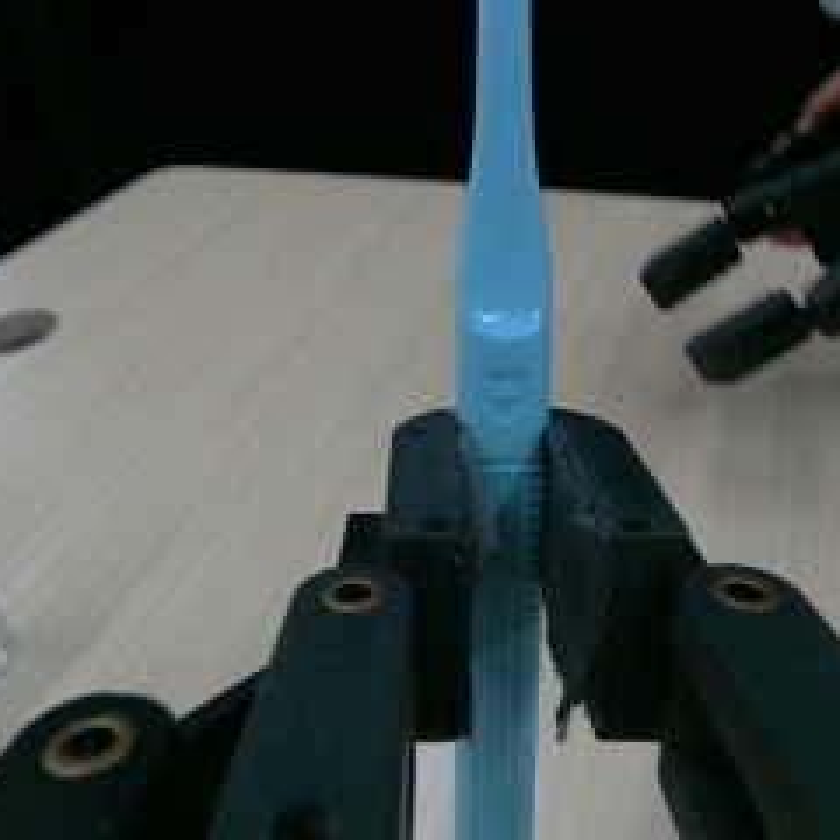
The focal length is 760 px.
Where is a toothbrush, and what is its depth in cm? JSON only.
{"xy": [505, 236], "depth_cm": 9.1}
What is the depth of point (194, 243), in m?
0.500
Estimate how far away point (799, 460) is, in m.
0.300
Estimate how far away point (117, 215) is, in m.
0.549
